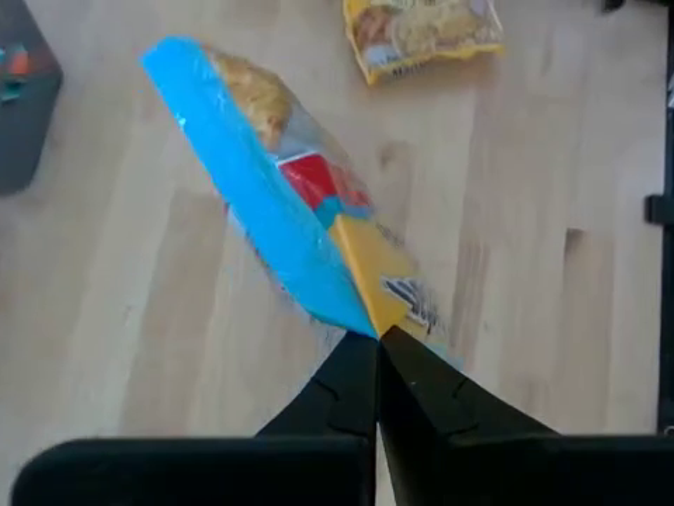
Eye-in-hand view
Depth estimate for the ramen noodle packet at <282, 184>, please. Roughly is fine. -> 11 centimeters
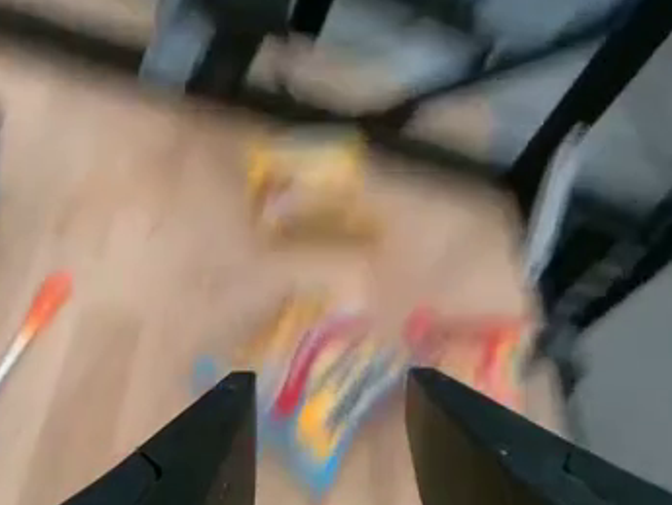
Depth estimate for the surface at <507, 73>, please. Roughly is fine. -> 65 centimeters
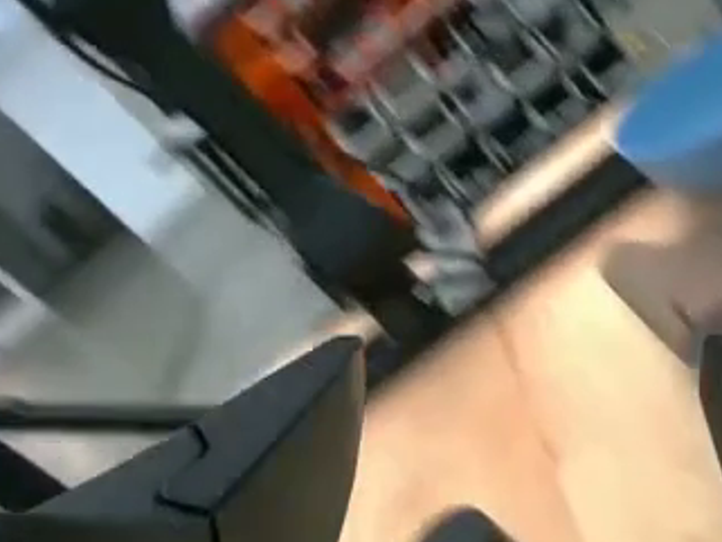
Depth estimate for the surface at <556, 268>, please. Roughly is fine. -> 60 centimeters
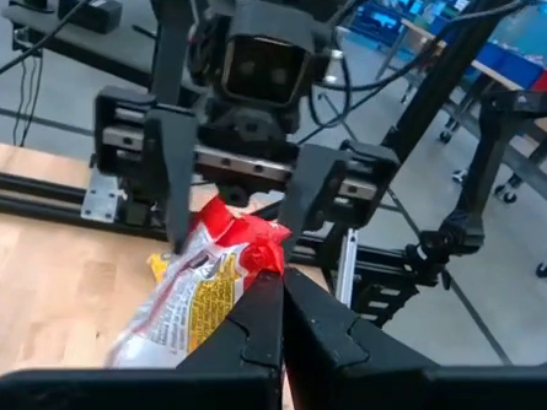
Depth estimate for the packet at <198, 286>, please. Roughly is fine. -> 12 centimeters
